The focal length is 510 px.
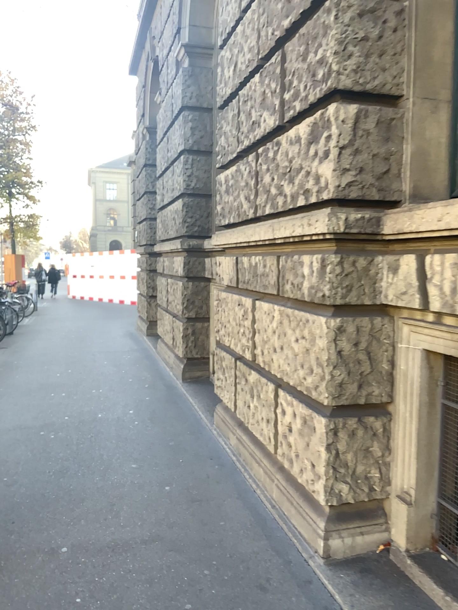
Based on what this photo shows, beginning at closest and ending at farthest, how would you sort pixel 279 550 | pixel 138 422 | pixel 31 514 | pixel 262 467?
pixel 279 550, pixel 31 514, pixel 262 467, pixel 138 422

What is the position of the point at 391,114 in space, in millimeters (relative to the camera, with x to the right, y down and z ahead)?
(793, -894, 2477)

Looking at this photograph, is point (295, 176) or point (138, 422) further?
point (138, 422)

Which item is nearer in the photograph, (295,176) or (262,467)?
(295,176)

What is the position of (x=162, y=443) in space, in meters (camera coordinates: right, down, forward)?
(-0.55, 1.22, 4.29)

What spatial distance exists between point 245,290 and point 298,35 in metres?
1.70

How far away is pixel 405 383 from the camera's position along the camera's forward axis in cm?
247

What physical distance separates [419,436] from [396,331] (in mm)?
512

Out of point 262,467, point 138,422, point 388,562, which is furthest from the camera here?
point 138,422

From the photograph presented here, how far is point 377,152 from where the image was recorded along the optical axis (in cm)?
248

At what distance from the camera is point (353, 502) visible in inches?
103

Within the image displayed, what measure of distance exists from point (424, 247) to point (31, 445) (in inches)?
139

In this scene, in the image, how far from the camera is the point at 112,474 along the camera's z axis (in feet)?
12.1

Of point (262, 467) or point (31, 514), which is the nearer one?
point (31, 514)

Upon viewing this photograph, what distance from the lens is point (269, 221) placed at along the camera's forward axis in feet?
10.5

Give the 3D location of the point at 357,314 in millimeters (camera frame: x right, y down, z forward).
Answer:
(655, 82, 2572)

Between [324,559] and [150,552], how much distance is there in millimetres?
912

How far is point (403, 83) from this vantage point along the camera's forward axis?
8.11 ft

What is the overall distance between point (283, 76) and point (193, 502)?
2.67 meters

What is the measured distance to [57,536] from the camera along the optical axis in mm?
2879

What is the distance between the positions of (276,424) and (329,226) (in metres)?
1.27

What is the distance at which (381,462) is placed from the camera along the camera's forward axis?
2.61 metres

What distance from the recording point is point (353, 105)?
2.44 metres
